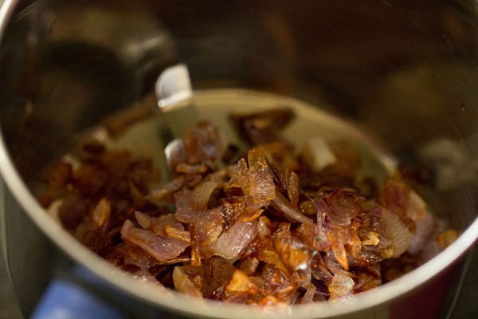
Input: What's the depth of the browned onion piece near (153, 242) in this frame (centimetres)?
Output: 20.3
